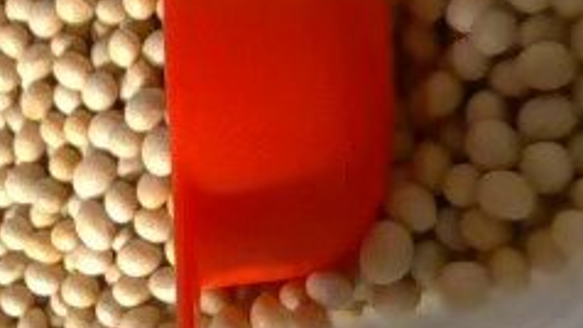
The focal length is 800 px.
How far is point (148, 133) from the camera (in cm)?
13.2
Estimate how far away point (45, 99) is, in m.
0.146
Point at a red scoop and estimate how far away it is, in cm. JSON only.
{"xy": [278, 15], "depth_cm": 10.0}
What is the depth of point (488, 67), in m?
0.105
